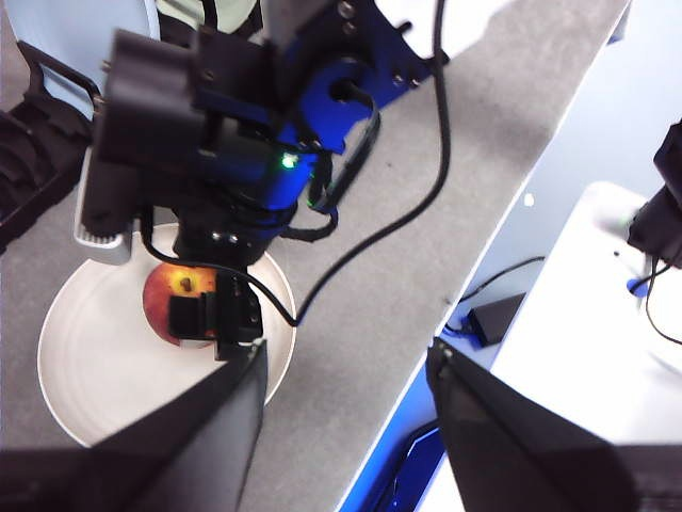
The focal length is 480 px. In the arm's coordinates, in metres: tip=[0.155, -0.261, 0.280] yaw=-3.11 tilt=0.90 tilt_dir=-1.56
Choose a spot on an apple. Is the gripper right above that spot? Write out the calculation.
Apple: pixel (159, 288)
Spot straight below the gripper: (342, 481)
Gap right in the image: about -0.130 m
Gap up in the image: about 0.112 m
Image right, in the arm's axes = (cos(yaw), sin(yaw)) = (cos(-3.11), sin(-3.11)) = (-1.000, -0.032)
Image up, in the arm's axes = (-sin(yaw), cos(yaw)) = (0.032, -1.000)
Move = gap right * image right + gap up * image up = -0.130 * (-1.000, -0.032) + 0.112 * (0.032, -1.000) = (0.134, -0.108) m
New position = tip + move = (0.155, -0.261) + (0.134, -0.108) = (0.289, -0.369) m
Length of the move = sqrt(0.134^2 + (-0.108)^2) = 0.172 m
Lined up (within 0.02 m)? 0.172 >= 0.02, so no
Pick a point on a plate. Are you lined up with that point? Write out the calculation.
Plate: pixel (97, 385)
Spot straight below the gripper: (342, 481)
Gap right in the image: about -0.198 m
Gap up in the image: about 0.070 m
Image right, in the arm's axes = (cos(yaw), sin(yaw)) = (cos(-3.11), sin(-3.11)) = (-1.000, -0.032)
Image up, in the arm's axes = (-sin(yaw), cos(yaw)) = (0.032, -1.000)
Move = gap right * image right + gap up * image up = -0.198 * (-1.000, -0.032) + 0.070 * (0.032, -1.000) = (0.200, -0.064) m
New position = tip + move = (0.155, -0.261) + (0.200, -0.064) = (0.355, -0.325) m
Length of the move = sqrt(0.200^2 + (-0.064)^2) = 0.210 m
Lined up (within 0.02 m)? 0.210 >= 0.02, so no
